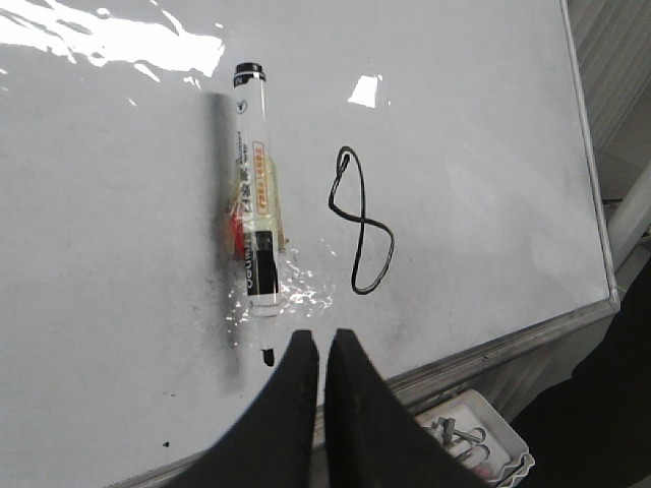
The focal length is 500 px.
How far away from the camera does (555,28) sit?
1.970ft

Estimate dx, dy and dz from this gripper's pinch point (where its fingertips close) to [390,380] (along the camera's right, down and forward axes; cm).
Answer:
(4.0, 6.5, 19.8)

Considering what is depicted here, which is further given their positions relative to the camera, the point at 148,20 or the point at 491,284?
the point at 491,284

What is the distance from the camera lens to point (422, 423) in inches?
21.58

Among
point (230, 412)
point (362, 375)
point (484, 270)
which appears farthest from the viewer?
point (484, 270)

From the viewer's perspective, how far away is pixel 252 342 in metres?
0.25

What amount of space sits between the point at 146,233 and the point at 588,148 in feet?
1.93

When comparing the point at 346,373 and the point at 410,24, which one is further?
the point at 410,24

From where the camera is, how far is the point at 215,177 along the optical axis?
0.24 metres

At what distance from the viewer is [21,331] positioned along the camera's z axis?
179 mm

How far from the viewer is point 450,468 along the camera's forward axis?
66 millimetres

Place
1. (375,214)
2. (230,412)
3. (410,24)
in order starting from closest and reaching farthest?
(230,412), (375,214), (410,24)

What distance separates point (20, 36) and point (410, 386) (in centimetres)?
27.7

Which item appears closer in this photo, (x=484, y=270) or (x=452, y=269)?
(x=452, y=269)

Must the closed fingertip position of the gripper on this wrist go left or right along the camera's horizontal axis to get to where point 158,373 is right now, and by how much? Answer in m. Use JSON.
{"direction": "left", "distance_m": 0.070}

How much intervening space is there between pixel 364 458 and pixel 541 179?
0.51 m

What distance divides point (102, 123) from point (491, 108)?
0.36 meters

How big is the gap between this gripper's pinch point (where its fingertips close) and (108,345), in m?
0.12

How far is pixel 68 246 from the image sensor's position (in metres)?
0.19

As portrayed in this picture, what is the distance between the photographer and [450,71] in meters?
0.42

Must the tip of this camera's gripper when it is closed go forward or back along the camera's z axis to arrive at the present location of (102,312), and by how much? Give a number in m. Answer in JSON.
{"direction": "forward", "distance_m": 0.083}

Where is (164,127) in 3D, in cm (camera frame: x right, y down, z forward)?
(-7.3, -4.3, 22.6)

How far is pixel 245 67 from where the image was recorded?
239 mm

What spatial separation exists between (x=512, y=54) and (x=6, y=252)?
479 millimetres

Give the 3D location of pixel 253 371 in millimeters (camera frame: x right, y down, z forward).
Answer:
(-35, 72, 246)

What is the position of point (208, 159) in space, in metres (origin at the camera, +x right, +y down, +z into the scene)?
(-0.057, -0.031, 0.241)
